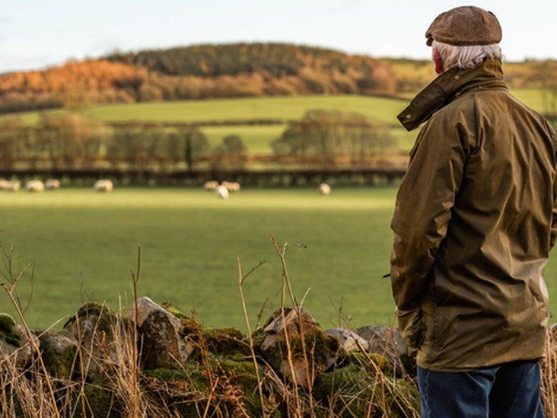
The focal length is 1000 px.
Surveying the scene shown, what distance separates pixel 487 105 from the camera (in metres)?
2.87

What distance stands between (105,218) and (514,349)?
21715 millimetres

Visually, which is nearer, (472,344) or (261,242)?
(472,344)

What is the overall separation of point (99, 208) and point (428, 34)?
25939 mm

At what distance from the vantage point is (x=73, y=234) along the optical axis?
1948 centimetres

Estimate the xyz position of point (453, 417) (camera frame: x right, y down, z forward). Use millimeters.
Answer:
(509, 608, 2901)

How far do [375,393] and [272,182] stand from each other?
42583 mm

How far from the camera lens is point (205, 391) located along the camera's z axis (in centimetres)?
403

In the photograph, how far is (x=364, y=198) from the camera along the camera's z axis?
116 feet

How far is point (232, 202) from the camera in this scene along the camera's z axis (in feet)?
103

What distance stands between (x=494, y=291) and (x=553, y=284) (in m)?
9.96

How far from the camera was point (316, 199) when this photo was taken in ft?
111

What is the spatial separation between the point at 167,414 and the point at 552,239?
171cm

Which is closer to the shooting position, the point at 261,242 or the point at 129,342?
the point at 129,342

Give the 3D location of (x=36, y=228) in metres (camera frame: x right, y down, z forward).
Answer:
(-5.07, 0.41, 21.07)

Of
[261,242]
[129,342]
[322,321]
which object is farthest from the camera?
[261,242]

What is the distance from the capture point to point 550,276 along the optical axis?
1318cm

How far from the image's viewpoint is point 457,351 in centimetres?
284

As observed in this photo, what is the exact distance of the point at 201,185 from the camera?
46.9 meters

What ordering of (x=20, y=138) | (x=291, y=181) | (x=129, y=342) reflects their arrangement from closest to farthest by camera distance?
(x=129, y=342) < (x=291, y=181) < (x=20, y=138)

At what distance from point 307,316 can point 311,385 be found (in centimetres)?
90

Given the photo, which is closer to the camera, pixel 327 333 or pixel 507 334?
pixel 507 334

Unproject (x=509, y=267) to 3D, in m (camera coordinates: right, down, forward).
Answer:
(0.67, 0.17, 2.90)
